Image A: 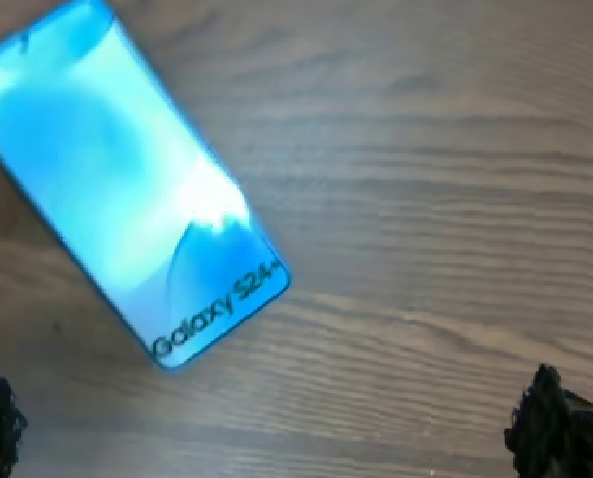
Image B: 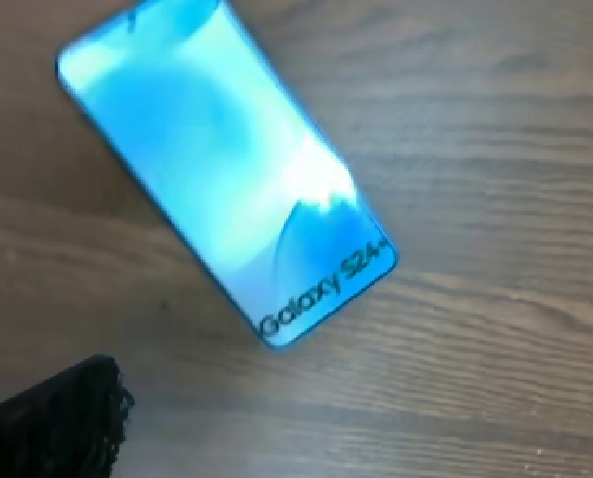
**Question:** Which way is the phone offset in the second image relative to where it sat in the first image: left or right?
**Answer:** right

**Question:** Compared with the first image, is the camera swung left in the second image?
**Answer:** yes

